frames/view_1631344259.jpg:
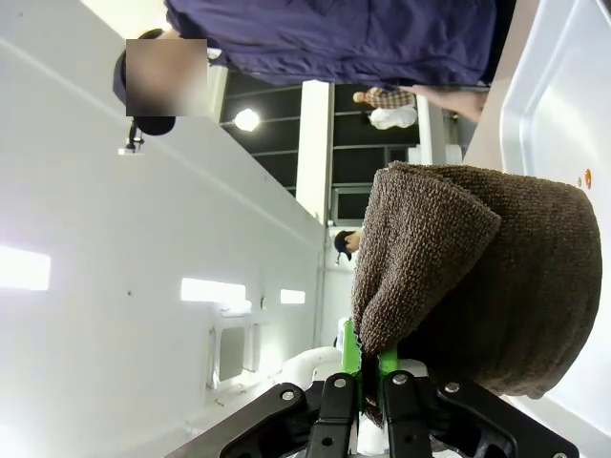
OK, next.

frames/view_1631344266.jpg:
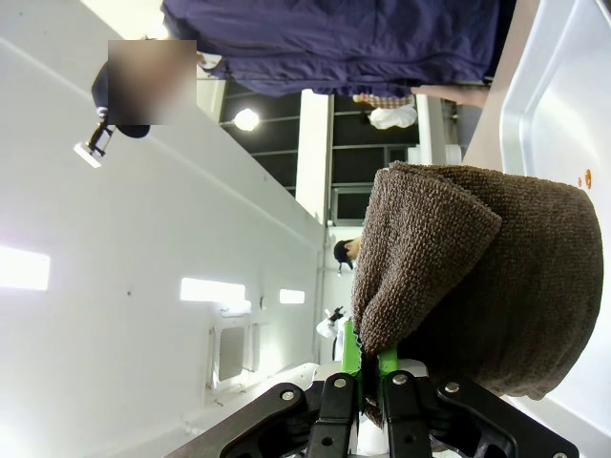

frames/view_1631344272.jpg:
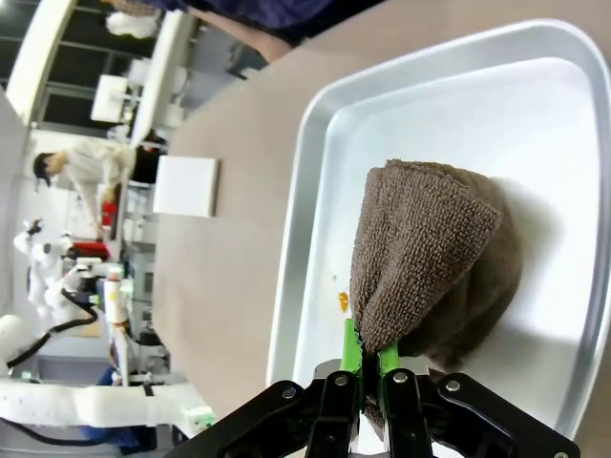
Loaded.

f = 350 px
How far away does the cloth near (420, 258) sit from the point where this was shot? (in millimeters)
approx. 112 mm
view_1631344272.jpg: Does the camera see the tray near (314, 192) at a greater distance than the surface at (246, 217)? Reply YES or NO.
NO
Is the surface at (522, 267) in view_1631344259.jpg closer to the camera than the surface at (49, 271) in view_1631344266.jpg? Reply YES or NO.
YES
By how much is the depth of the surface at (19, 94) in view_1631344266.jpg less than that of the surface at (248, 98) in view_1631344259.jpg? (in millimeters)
4258 mm
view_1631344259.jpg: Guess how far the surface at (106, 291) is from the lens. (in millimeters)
approx. 1834 mm
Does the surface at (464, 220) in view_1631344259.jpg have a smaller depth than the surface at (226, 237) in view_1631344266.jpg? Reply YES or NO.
YES
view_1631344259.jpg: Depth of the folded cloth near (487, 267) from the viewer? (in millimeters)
approx. 113 mm
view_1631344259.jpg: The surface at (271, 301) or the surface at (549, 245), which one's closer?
the surface at (549, 245)
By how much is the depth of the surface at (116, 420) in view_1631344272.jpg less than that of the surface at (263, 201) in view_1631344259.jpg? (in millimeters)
3080 mm
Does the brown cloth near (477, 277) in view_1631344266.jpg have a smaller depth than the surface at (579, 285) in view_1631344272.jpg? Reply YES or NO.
YES
